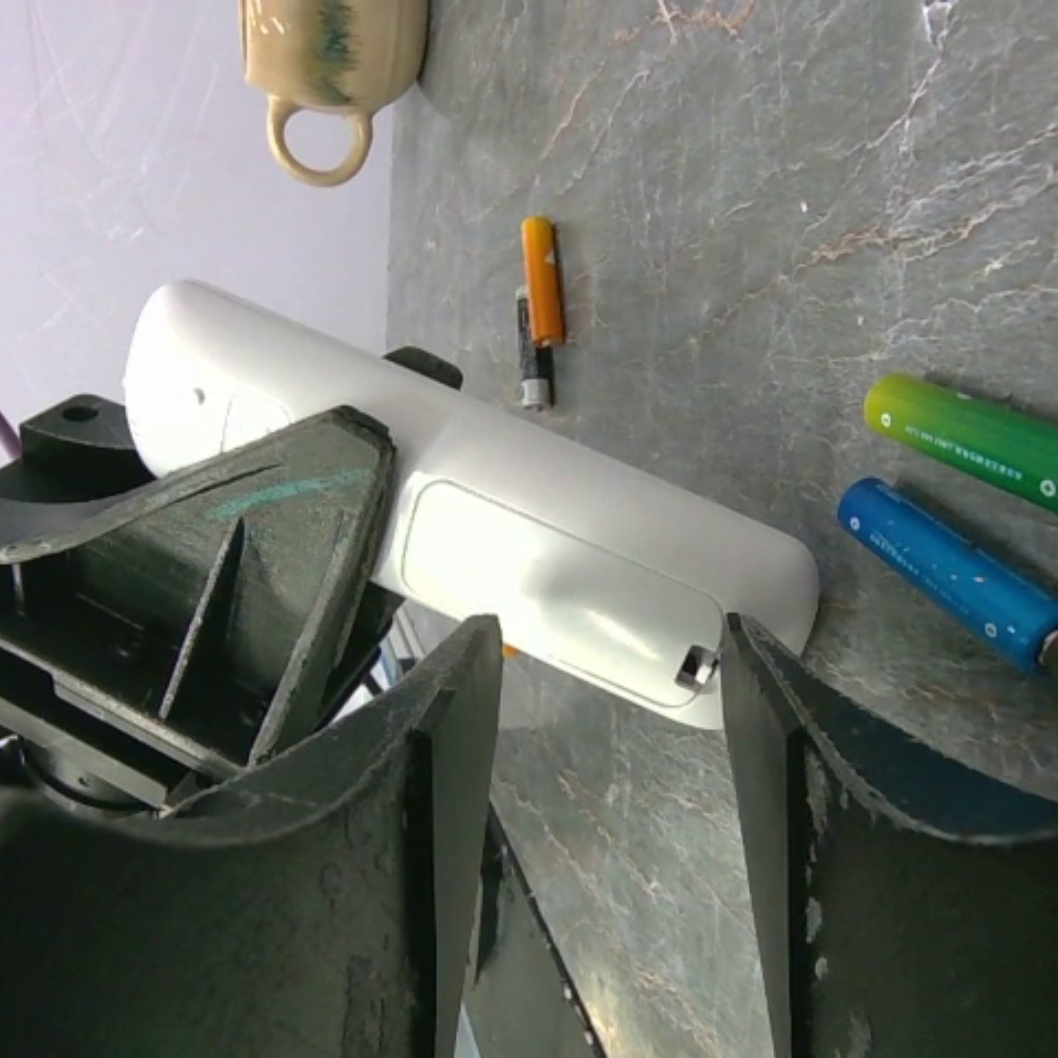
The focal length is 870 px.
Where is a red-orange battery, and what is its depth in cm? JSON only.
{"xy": [538, 236], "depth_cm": 28.2}
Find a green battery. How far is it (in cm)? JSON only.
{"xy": [1056, 468], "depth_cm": 10.5}
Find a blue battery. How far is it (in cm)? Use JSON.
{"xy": [1028, 627], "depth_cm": 11.0}
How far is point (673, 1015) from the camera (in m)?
0.224
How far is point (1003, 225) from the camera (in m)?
0.122
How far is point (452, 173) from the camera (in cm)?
40.9
